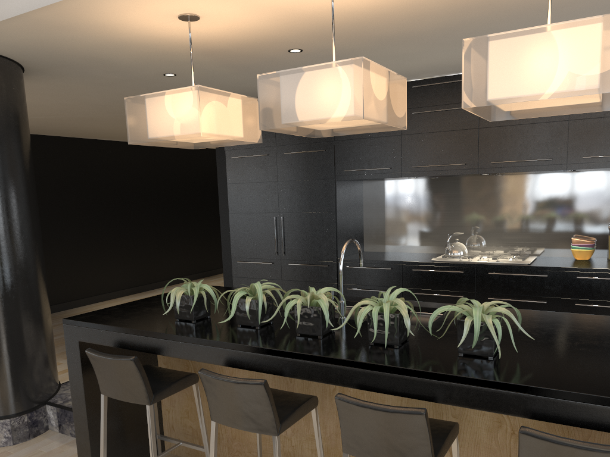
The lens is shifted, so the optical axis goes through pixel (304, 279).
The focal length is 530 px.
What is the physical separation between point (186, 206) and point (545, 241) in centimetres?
741

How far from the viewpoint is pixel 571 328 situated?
247 centimetres

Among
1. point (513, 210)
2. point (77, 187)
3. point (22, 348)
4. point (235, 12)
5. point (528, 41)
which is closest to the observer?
point (528, 41)

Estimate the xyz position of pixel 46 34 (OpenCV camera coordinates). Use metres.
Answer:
(-1.56, -1.48, 3.18)

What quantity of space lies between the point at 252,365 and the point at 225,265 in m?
4.10

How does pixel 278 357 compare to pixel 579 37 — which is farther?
pixel 278 357

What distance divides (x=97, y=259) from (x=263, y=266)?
417 centimetres

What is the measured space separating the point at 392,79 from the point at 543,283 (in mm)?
2853

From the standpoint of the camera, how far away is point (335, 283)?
222 inches

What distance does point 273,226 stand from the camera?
592 centimetres

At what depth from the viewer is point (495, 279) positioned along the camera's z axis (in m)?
4.79

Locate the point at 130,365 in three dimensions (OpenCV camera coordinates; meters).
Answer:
(-0.88, 0.43, 2.64)

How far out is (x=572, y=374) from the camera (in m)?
1.87

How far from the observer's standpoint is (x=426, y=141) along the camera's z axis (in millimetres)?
4910

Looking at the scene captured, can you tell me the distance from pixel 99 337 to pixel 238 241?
341 centimetres

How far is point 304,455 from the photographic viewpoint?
304cm

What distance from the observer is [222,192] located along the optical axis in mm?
6224

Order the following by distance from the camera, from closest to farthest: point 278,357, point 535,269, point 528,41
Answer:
point 528,41, point 278,357, point 535,269

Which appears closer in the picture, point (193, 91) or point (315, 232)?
point (193, 91)

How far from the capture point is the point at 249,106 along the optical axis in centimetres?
303

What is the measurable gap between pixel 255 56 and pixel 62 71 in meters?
1.54

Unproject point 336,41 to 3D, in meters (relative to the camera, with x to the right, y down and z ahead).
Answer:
(0.21, -1.60, 3.54)

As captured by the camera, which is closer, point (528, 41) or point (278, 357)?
point (528, 41)
